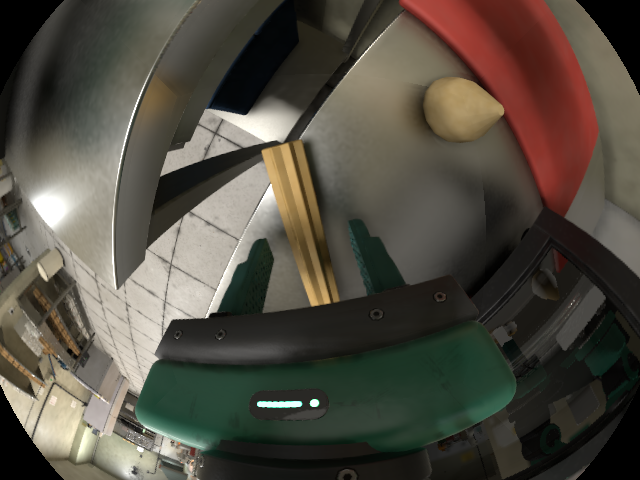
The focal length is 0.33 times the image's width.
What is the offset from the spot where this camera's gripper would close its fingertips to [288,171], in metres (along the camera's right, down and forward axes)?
(-0.011, -0.041, -0.034)

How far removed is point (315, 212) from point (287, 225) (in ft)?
0.07

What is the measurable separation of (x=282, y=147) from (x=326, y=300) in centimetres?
12.0

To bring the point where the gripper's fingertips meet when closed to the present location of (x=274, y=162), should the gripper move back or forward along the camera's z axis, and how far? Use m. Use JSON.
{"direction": "back", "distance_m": 0.039}

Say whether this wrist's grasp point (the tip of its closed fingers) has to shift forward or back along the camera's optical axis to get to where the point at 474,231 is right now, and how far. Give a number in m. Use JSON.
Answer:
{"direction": "forward", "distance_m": 0.019}

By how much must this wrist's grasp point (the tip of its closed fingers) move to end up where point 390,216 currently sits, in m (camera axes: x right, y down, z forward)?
(0.064, -0.019, 0.009)

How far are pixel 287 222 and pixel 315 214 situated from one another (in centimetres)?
1.9

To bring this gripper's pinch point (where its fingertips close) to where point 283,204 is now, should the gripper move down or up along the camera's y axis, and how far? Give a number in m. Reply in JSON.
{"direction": "up", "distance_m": 0.023}

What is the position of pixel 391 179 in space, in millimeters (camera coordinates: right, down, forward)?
(53, -45, 147)

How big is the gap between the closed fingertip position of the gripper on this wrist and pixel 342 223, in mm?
30

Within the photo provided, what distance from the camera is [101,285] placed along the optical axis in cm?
132.2

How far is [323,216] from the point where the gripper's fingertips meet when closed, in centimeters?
2.2

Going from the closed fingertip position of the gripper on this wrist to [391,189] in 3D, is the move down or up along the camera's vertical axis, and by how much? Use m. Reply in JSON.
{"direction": "up", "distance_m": 0.039}

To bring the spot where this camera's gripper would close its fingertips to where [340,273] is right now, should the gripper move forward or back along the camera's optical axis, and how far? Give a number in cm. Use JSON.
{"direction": "forward", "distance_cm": 3.3}

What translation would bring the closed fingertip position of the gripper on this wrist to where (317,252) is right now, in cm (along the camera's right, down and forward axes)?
(0.6, 0.8, -0.8)

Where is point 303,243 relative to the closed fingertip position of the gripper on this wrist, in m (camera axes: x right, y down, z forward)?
(-0.003, 0.002, -0.011)

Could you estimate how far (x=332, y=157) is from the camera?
0.14 metres

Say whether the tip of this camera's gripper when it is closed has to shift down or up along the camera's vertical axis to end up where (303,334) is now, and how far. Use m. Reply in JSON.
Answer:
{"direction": "down", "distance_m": 0.026}

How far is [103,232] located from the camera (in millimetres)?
69

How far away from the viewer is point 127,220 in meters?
0.08
